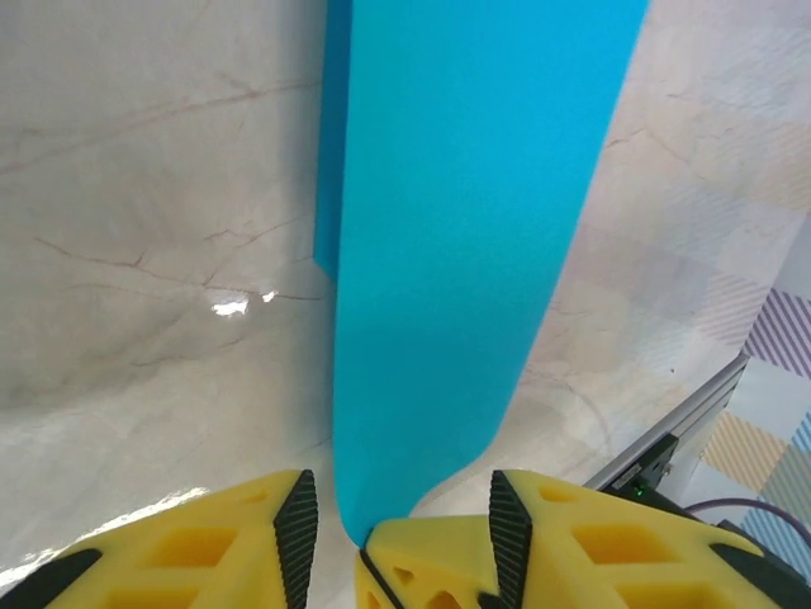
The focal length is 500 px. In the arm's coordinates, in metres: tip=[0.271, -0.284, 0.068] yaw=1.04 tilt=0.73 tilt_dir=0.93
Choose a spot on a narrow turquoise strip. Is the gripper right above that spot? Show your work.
Narrow turquoise strip: pixel (483, 100)
Where the gripper would land: (267, 371)
Error right in the picture ≈ 0.067 m
Error up in the picture ≈ 0.058 m
Picture right, in the arm's axes = (cos(yaw), sin(yaw)) = (cos(1.04), sin(1.04)) = (0.506, 0.862)
Picture up, in the arm's axes = (-sin(yaw), cos(yaw)) = (-0.862, 0.506)
Move = error right × picture right + error up × picture up = 0.067 × (0.506, 0.862) + 0.058 × (-0.862, 0.506) = (-0.016, 0.087) m
Target = tip + move = (0.271, -0.284) + (-0.016, 0.087) = (0.255, -0.197) m
Length of the move = √((-0.016)² + 0.087²) = 0.088 m
Lined up (within 0.02 m)? 0.088 ≥ 0.02, so no
